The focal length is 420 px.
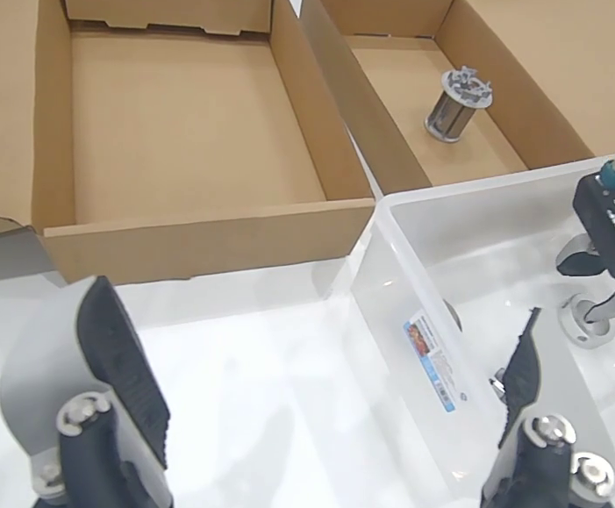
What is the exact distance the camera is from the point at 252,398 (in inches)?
10.56

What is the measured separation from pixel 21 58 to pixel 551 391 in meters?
0.36

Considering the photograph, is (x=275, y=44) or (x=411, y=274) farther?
(x=275, y=44)

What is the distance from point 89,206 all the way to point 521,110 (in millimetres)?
442

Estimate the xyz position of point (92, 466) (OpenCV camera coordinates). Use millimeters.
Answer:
(-39, 38, 71)

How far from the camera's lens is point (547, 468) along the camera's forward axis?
2.86 inches

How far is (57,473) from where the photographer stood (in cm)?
7.8

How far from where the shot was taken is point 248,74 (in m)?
0.44

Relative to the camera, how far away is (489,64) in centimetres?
49.7

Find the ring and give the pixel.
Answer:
(588, 321)

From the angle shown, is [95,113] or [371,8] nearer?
[95,113]

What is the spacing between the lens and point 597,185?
266 mm

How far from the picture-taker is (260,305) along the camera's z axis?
30.7 cm

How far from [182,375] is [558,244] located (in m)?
0.38

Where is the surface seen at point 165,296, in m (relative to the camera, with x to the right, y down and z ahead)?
(-0.100, 0.030, 0.292)

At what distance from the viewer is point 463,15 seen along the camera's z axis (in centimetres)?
52.1

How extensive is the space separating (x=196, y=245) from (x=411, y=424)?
19.3 cm

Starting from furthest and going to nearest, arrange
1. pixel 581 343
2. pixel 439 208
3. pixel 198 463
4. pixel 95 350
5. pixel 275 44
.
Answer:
pixel 275 44, pixel 581 343, pixel 439 208, pixel 198 463, pixel 95 350
